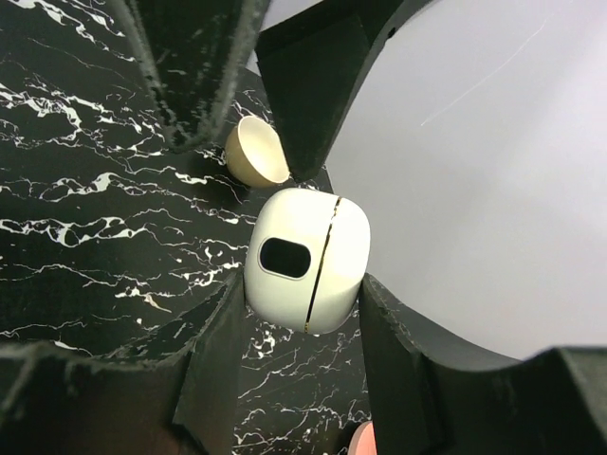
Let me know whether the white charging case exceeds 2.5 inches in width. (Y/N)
N
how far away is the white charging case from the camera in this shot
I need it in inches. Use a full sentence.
Measured from the camera, the white charging case is 5.2 inches away.
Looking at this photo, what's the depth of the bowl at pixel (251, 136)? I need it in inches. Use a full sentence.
Looking through the camera, the bowl at pixel (251, 136) is about 23.4 inches away.
